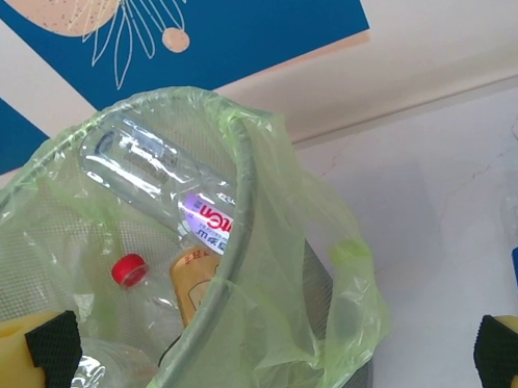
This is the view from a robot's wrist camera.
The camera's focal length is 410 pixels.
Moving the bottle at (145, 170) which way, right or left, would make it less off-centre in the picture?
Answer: right
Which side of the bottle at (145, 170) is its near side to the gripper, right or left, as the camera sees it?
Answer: right
